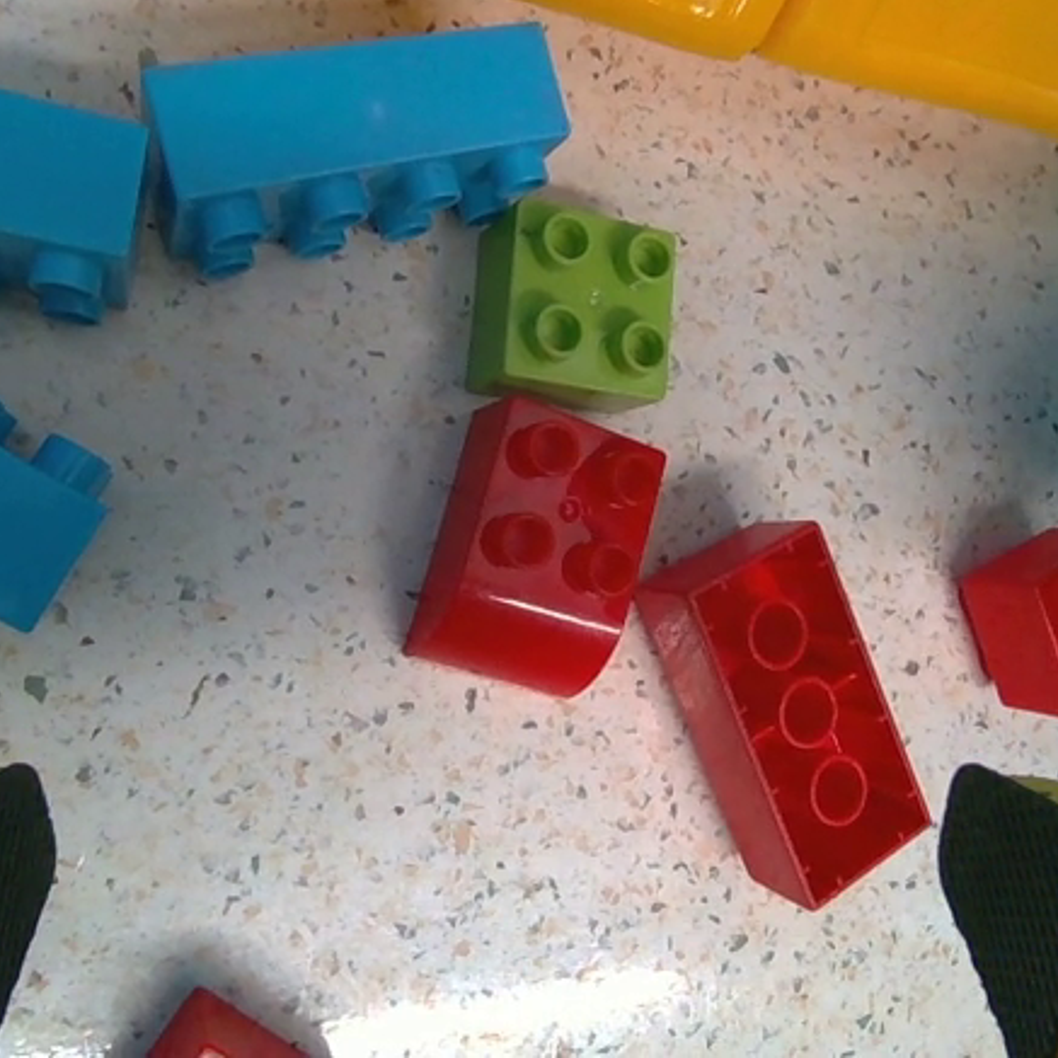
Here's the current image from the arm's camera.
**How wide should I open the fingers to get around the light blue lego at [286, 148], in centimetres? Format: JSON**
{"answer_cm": 2.6}

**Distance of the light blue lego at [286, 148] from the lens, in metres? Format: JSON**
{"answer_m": 0.136}

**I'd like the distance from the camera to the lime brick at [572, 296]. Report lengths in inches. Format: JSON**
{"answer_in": 6.5}

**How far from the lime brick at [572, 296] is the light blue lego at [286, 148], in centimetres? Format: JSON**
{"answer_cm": 5.5}

